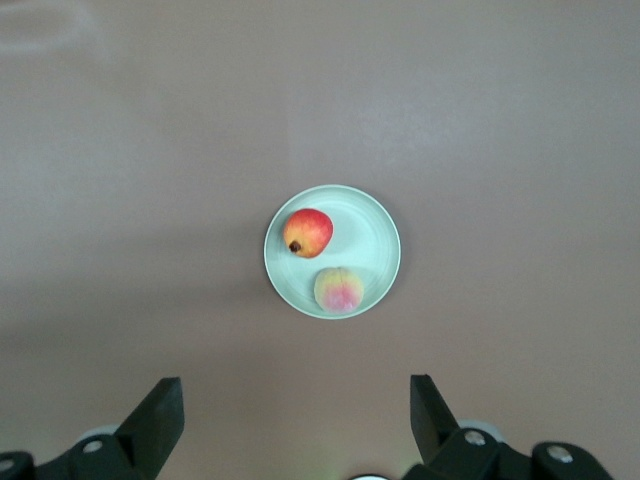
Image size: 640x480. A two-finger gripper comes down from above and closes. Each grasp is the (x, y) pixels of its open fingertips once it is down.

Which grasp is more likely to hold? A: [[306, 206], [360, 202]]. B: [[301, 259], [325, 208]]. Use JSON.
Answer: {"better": "B", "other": "finger_hits_object"}

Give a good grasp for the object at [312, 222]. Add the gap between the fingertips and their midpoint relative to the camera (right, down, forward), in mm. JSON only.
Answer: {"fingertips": [[281, 219], [334, 244]], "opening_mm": 90, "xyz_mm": [-22, -14, 601]}

